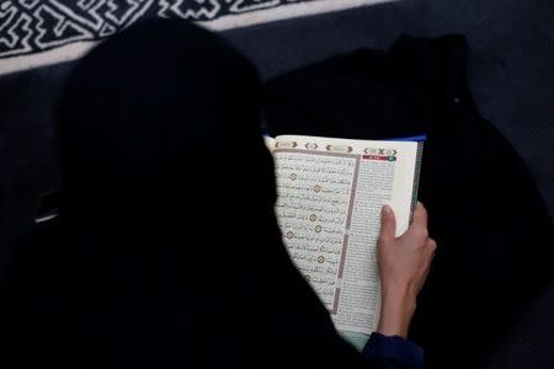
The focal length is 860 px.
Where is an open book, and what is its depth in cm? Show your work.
Pixel: (342, 217)
Edge pixels: (340, 140), (355, 345)
Apparent size = sqrt((355 - 340)^2 + (345 - 140)^2) = 206 px
True size: about 24.0 cm
Distance from the camera = focal length * true size / apparent size = 860 * 24.0 / 206 = 100.2 cm
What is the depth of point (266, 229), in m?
0.81
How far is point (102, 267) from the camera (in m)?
0.79
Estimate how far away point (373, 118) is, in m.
1.12
